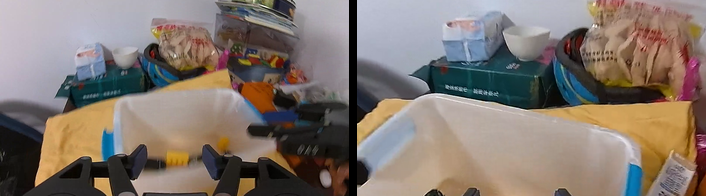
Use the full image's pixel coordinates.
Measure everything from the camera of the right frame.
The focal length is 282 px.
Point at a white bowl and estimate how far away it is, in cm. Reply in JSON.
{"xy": [527, 40], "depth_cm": 55.7}
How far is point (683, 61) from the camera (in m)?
0.407
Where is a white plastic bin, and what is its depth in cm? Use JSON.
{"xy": [521, 136], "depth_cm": 32.6}
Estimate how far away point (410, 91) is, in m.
0.961
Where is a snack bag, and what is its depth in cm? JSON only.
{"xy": [638, 45], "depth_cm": 44.7}
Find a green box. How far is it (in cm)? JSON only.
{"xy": [494, 87], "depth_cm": 57.6}
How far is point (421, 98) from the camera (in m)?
0.343
